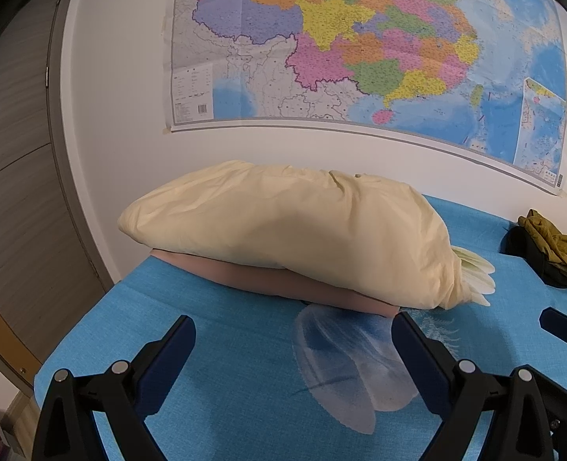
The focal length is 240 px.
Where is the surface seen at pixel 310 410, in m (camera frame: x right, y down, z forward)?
(0.019, 0.131, 0.140)

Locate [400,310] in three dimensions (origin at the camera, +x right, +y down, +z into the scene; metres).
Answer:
(0.124, 0.083, 0.225)

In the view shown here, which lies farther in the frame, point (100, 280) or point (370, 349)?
point (100, 280)

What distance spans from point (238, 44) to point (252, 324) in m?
0.473

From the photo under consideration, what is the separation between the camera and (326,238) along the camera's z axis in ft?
0.787

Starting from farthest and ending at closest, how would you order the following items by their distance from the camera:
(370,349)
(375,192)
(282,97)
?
(282,97)
(375,192)
(370,349)

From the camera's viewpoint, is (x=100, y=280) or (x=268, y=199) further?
(x=100, y=280)

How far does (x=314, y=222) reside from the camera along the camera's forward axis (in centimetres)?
25.1

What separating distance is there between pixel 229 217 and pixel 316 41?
33.1 cm

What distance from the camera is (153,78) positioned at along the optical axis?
0.453 metres

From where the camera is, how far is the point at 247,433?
12.4 cm

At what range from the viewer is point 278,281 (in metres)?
0.237

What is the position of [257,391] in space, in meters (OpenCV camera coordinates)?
(-0.021, 0.122, 0.155)

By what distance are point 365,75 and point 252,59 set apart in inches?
8.17

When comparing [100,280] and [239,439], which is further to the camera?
[100,280]

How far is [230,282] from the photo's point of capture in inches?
10.09

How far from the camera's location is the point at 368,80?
0.327 meters

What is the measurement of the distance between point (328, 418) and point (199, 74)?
0.589 m

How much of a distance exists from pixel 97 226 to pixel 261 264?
3.750ft

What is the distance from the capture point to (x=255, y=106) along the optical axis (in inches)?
16.82

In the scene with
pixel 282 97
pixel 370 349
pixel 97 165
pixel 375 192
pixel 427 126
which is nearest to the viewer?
pixel 370 349

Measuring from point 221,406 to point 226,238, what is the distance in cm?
17.5

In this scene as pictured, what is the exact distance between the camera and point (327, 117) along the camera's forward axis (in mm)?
389
